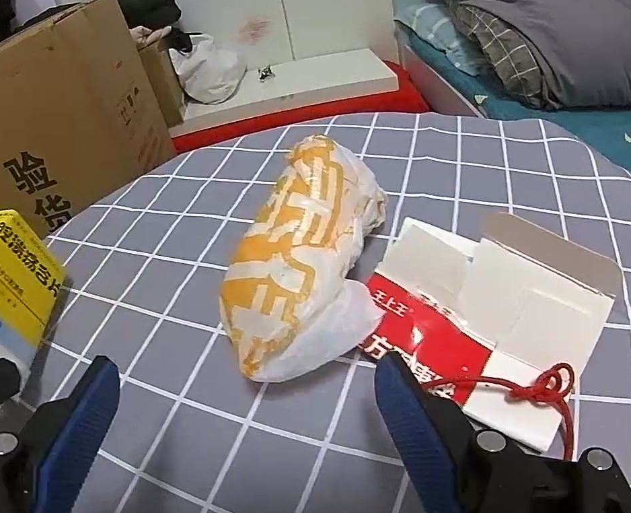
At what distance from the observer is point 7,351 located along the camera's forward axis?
0.518ft

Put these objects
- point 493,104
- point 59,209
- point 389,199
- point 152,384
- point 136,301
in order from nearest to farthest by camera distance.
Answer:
point 152,384, point 136,301, point 389,199, point 59,209, point 493,104

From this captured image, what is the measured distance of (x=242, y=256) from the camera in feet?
0.570

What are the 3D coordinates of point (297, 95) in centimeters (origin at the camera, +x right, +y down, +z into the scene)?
(-4.1, -46.0, 113.2)

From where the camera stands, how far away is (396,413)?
0.343ft

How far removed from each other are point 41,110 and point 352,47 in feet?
3.547

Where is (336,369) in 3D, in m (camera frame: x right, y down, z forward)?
(0.010, 0.048, 0.173)

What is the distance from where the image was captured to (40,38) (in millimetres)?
537

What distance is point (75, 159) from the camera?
0.732 m

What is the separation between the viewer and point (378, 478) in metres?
0.137

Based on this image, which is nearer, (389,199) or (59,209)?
(389,199)

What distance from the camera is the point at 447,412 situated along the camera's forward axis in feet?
0.297

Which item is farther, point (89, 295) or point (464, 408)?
point (89, 295)

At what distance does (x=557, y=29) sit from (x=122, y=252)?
97.7 cm

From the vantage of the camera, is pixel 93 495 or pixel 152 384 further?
pixel 152 384

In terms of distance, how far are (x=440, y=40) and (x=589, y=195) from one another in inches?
42.99

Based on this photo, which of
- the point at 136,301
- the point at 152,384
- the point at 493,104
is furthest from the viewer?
the point at 493,104

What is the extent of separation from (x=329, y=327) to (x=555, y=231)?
0.149 meters

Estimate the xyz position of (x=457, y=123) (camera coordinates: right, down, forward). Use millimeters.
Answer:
(113, -101, 298)

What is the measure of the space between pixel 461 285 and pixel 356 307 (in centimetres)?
4.7

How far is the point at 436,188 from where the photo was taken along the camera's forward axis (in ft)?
0.813

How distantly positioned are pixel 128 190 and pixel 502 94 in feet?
3.009

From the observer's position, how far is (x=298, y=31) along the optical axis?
1.285 m
